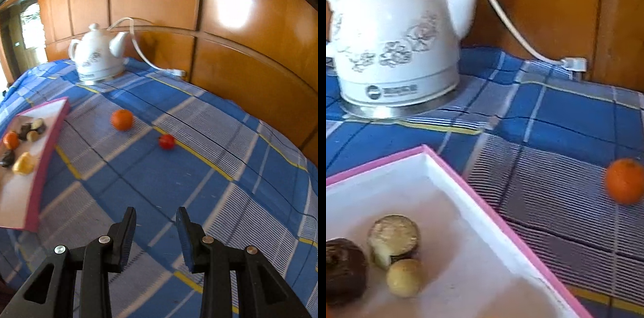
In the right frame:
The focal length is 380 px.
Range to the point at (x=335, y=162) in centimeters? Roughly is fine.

34 centimetres

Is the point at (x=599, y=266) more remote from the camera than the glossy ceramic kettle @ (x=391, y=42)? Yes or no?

no

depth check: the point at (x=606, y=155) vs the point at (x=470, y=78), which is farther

the point at (x=470, y=78)

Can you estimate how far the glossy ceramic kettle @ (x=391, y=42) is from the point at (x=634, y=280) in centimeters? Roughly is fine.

32 centimetres

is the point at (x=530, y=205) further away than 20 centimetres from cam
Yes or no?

yes

